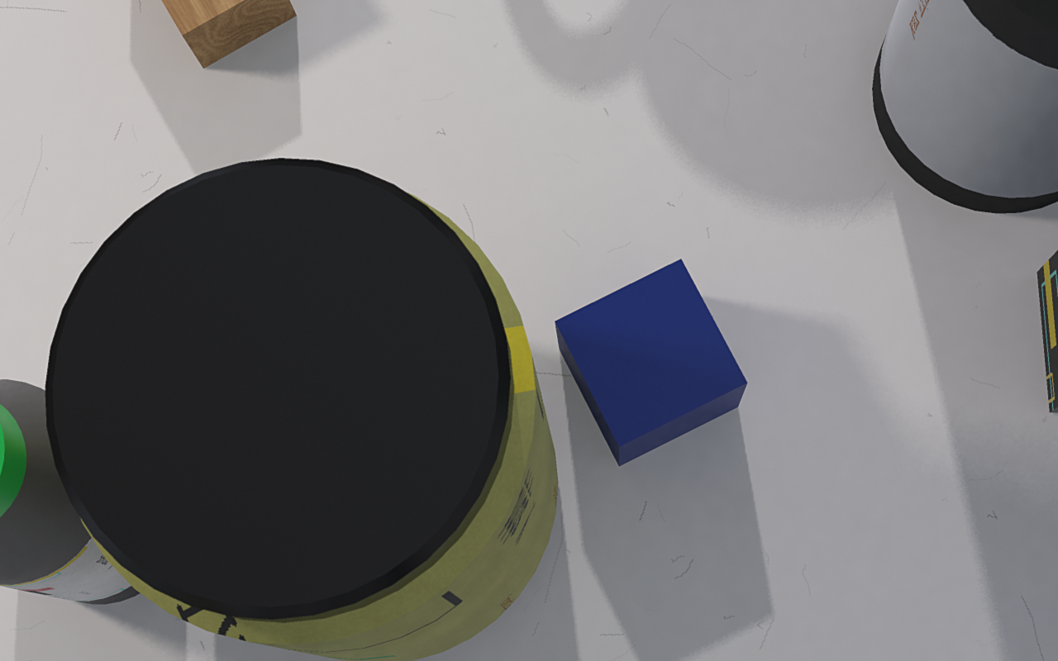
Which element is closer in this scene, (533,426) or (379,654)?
(533,426)

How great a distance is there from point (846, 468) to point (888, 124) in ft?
0.296

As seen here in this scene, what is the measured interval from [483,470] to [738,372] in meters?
0.134

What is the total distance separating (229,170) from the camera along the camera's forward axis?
0.320 meters

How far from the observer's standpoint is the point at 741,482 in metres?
0.455

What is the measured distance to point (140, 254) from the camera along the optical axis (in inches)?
12.47

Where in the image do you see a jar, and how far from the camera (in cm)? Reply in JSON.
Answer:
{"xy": [304, 414], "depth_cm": 30.9}

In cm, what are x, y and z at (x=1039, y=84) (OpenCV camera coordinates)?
(10.8, -5.2, 37.7)

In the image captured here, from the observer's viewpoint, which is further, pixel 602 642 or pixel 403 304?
pixel 602 642

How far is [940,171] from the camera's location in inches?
17.78

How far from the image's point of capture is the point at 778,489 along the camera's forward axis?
1.490 ft

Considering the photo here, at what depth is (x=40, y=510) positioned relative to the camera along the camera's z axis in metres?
0.365

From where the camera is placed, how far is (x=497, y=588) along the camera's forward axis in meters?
0.391

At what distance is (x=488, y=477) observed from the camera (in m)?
0.307

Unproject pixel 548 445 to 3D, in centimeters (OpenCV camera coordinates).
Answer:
(0.4, 2.5, 38.8)

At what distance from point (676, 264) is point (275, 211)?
0.463 feet

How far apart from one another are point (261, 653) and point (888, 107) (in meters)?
0.212

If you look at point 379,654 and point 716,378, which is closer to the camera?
point 379,654
